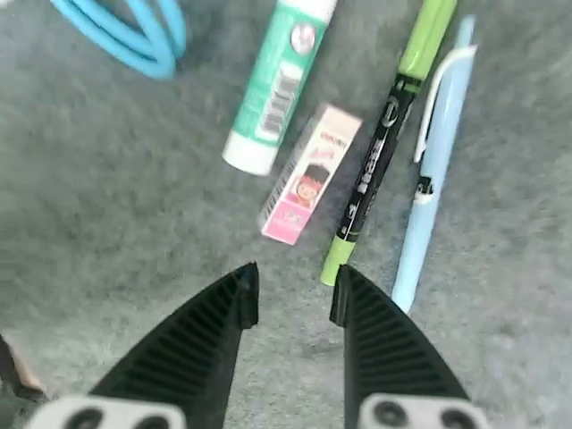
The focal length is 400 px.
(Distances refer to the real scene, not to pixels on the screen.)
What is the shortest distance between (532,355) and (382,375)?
0.671 ft

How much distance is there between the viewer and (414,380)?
8.4 cm

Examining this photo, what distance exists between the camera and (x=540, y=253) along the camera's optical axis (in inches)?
8.46

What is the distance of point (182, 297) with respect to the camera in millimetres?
194

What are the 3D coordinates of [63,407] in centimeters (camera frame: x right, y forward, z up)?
(-4.1, 7.1, -3.4)

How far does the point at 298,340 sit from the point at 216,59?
0.142m

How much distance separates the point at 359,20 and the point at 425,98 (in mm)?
44

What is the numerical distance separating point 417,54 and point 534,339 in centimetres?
18.0

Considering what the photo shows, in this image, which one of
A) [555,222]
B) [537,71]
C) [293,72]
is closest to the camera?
[293,72]

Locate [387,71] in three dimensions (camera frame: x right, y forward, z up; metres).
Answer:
(0.039, 0.170, 0.060)

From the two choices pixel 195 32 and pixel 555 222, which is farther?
pixel 555 222

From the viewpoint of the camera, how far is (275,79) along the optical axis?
151mm

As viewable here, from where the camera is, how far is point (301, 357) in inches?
8.54

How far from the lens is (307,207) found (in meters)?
0.172

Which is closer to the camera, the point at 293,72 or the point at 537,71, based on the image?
the point at 293,72

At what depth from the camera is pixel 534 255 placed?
0.215 meters

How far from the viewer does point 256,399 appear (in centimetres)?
22.3

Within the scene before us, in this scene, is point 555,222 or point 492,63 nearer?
point 492,63

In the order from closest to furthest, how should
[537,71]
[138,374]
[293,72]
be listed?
[138,374]
[293,72]
[537,71]

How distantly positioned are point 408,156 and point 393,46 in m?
0.048

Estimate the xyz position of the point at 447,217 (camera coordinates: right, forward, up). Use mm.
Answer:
(75, 199, -1)

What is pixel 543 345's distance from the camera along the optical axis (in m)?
0.240

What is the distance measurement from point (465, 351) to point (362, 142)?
14.1 cm
